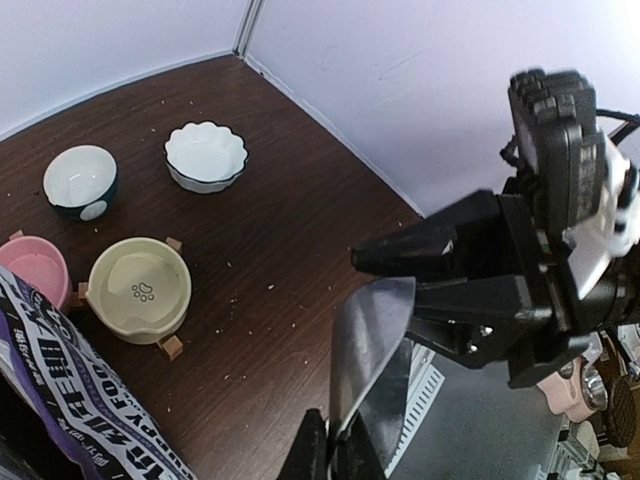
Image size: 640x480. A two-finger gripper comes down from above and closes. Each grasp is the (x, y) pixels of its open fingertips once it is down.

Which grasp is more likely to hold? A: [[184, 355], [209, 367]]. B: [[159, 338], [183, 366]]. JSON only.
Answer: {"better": "B", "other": "finger_hits_object"}

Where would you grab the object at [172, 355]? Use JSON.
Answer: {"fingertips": [[163, 339], [182, 363]]}

